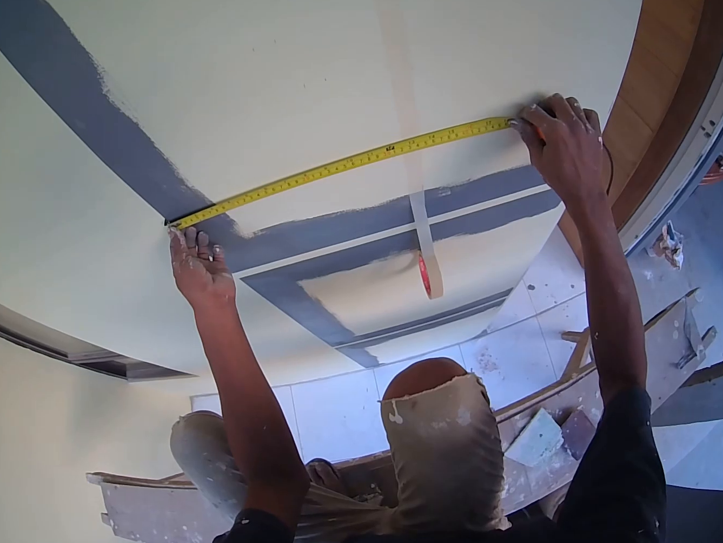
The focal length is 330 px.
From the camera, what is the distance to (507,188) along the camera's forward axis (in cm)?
50.7

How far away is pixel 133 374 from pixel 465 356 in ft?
5.552

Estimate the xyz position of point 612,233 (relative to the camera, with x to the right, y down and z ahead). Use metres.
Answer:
(0.280, -0.031, 0.289)

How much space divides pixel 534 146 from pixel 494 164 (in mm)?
107

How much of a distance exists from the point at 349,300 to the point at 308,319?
133 millimetres

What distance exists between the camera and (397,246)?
0.591 metres

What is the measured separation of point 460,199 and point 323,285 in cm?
32.7

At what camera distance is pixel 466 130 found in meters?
0.357

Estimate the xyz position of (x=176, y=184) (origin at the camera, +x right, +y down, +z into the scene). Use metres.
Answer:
(-0.214, -0.098, 0.332)

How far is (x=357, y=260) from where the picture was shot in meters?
0.612

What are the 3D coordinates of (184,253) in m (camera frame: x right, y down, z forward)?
(-0.218, -0.018, 0.371)

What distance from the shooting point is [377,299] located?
82.1 cm

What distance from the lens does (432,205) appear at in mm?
491

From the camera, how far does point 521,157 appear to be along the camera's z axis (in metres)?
0.433

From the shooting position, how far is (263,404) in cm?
36.7

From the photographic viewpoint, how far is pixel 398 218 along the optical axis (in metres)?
0.501
